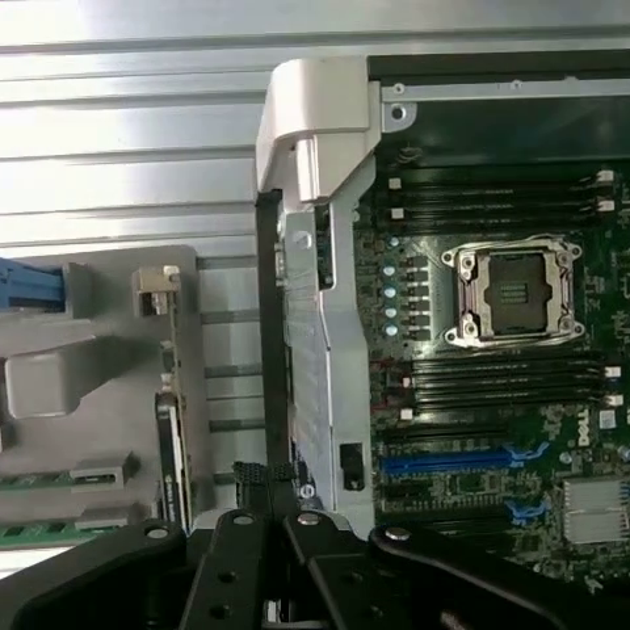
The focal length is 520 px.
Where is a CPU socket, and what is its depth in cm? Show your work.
Location: (516, 282)
Endpoints: (458, 293), (571, 290)
Apparent size = √((571 − 458)² + (293 − 290)²) = 113 px
Real size ≈ 8.2 cm
Depth = focal length × real size ÷ apparent size = 520 × 8.2 ÷ 113 = 37.7 cm
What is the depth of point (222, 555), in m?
0.09
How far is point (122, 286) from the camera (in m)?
0.37
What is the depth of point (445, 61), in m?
0.21
